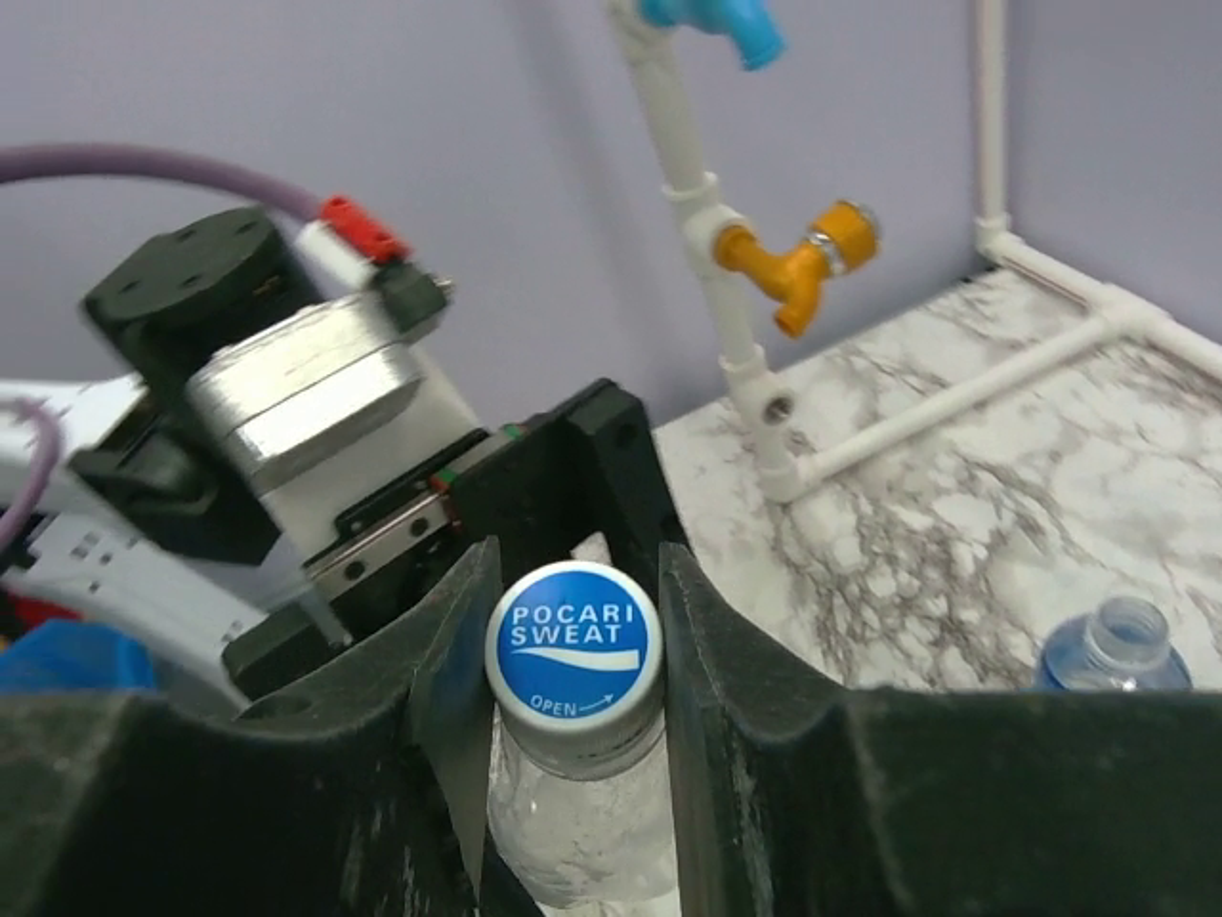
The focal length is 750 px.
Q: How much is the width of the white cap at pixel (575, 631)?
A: ~2.7 centimetres.
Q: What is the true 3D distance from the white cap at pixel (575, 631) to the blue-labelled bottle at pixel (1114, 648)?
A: ~31.3 centimetres.
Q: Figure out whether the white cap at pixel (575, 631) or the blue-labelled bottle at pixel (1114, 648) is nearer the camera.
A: The white cap.
